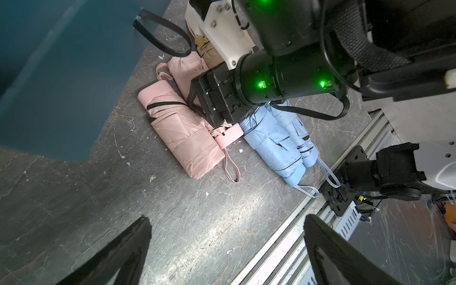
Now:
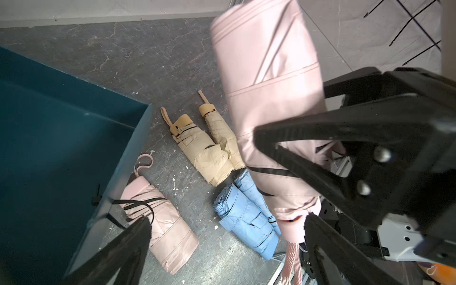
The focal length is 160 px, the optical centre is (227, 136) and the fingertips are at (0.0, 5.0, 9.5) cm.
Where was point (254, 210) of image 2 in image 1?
[283, 132]
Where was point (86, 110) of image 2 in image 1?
out of view
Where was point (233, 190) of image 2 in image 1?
[262, 107]
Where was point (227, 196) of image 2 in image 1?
[255, 111]
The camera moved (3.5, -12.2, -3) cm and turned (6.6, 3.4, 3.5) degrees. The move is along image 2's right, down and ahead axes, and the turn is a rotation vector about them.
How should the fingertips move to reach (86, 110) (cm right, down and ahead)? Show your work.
In image 1: out of view, so can't triangulate
Depth ≈ 18.8 cm
Right of the camera ≈ -16.7 cm
Down from the camera ≈ -2.9 cm
Offset = (right, down, depth) - fingertips = (-16.7, -2.9, 18.8) - (0.0, 5.0, 9.5) = (-16.7, -7.9, 9.3) cm
Would the fingertips close on that exact spot? no
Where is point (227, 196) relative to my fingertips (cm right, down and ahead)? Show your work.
In image 1: (255, 111)
Lens distortion: small, but non-square pixels can throw off triangulation
Depth ≈ 32.9 cm
Right of the camera ≈ 0.0 cm
Down from the camera ≈ 11.6 cm
Offset = (right, down, depth) - fingertips = (0.0, 11.6, 32.9) - (0.0, 5.0, 9.5) = (0.0, 6.6, 23.4) cm
Would the fingertips close on that exact spot? no
